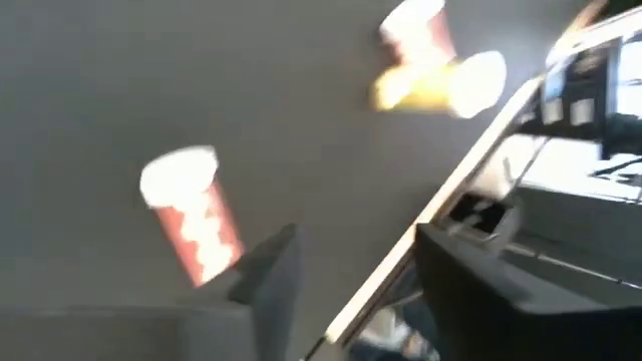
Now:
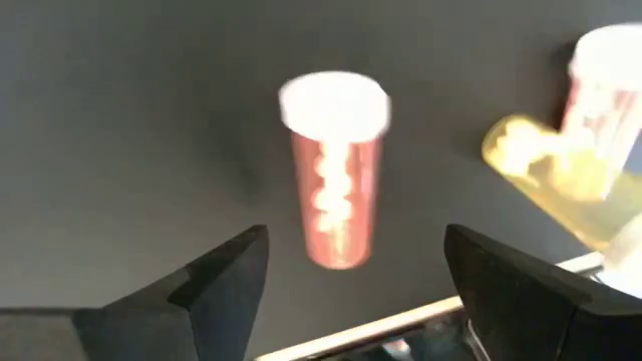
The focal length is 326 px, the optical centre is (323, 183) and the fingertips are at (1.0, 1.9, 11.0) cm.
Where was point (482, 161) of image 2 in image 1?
[375, 109]
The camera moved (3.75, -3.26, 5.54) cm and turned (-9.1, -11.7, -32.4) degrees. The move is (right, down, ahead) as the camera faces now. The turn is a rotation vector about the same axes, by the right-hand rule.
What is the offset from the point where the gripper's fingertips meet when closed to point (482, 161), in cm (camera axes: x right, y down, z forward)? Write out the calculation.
Match in image 1: (375, 109)
Lens distortion: small
Without the rotation = (375, 109) rotated by (9.1, 11.7, 32.4) degrees = (498, 112)
Disparity in y = 112 - 161 = -49 px
Pixels from centre = 112 - 183 = -71 px
Depth = (focal length * move down - pixels from centre * move ahead) / disparity = (326 * (-3.26) - (-71) * 5.54) / (-49) = (-1062.76 - (-393.34)) / (-49) = -669.42 / (-49) = 13.7 cm
Right of the camera = (x - centre x) * depth / focal length = (482 - 323) * 13.7 / 326 = 6.7 cm
Down from the camera = (y - centre y) * depth / focal length = (161 - 183) * 13.7 / 326 = -0.9 cm
From the fingertips = (right, down, depth) - fingertips = (6.7, -0.9, 13.7) - (1.0, 1.9, 11.0) = (5.7, -2.8, 2.7) cm
Is that point where the fingertips would close? no
